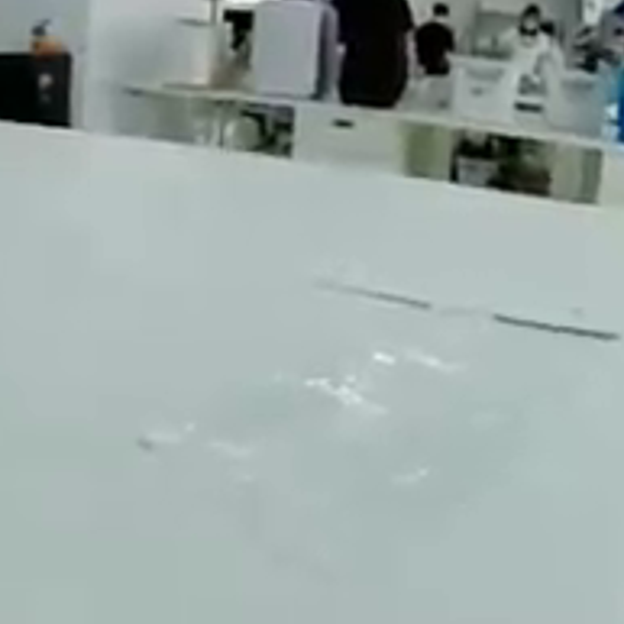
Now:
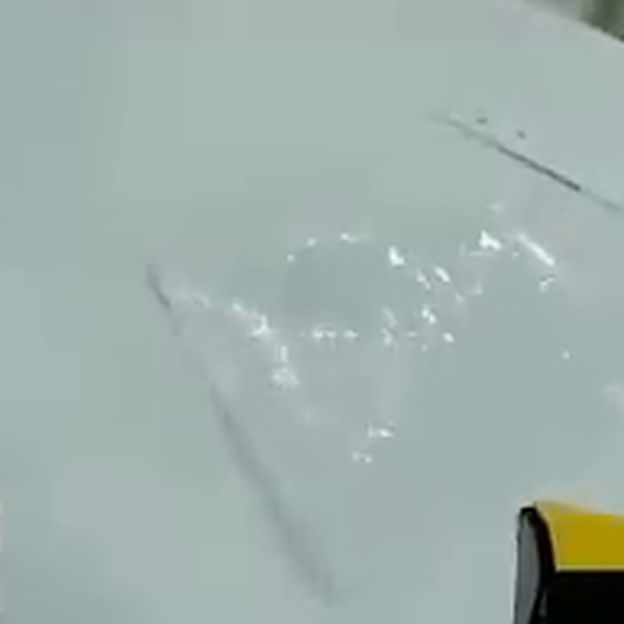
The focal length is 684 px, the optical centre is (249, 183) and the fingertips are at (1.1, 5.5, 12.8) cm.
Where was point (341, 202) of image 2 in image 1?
[257, 355]
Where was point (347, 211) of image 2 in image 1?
[266, 361]
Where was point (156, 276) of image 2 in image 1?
[142, 433]
